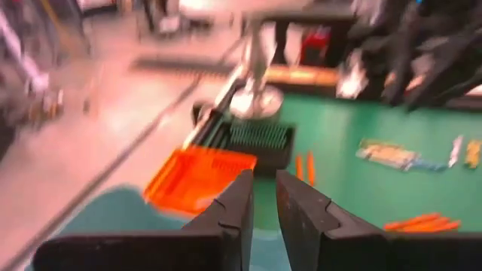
What's the distance from the claw tips to the orange bin at pixel 199,170? (in metres) Leave out the unit.
Answer:
0.360
